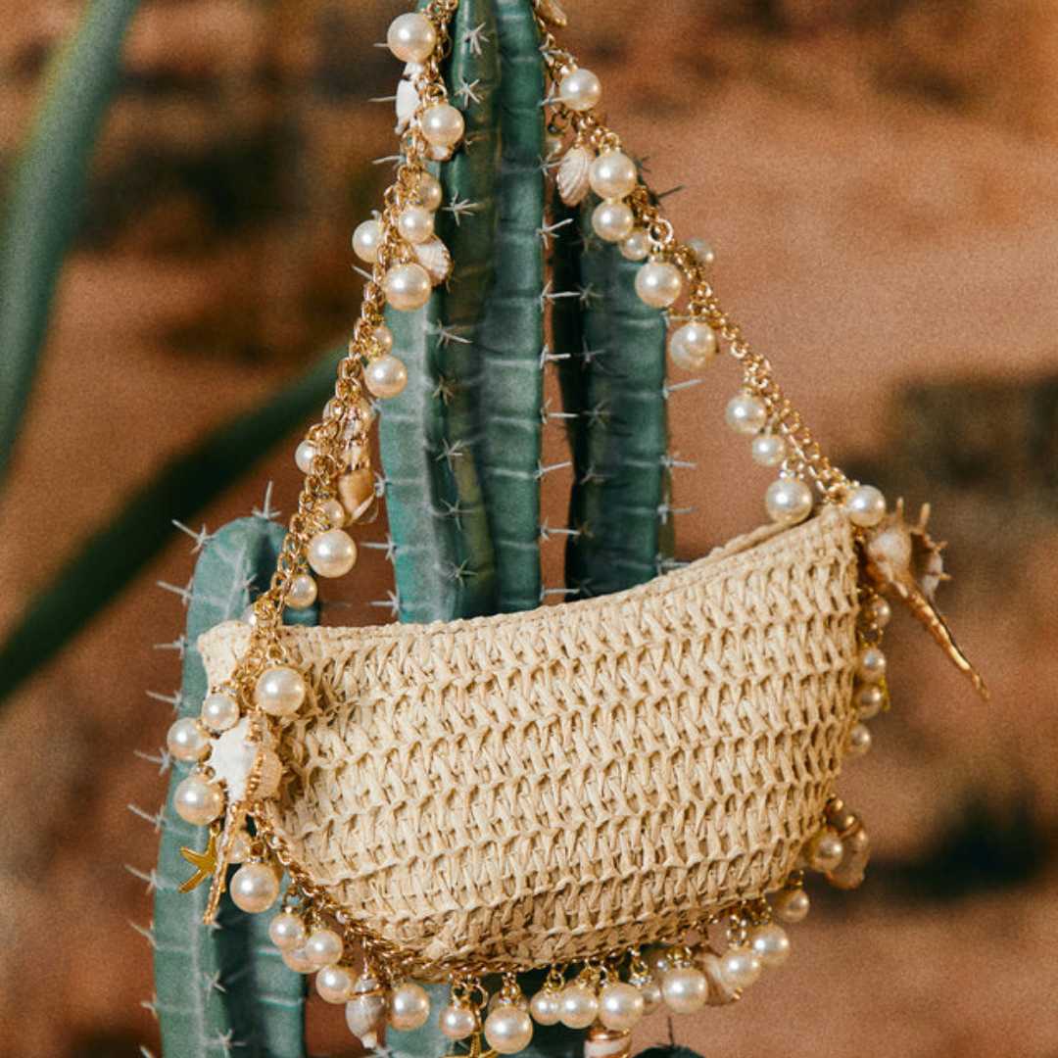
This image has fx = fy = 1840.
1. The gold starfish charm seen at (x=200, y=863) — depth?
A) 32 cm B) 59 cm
B
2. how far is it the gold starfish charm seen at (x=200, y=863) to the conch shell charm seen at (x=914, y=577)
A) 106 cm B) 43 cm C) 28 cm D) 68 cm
C
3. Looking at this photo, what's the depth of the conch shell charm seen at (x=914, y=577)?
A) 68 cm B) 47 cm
A
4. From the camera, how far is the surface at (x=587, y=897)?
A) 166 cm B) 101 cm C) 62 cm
C
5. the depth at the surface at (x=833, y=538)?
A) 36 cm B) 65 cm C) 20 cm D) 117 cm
B
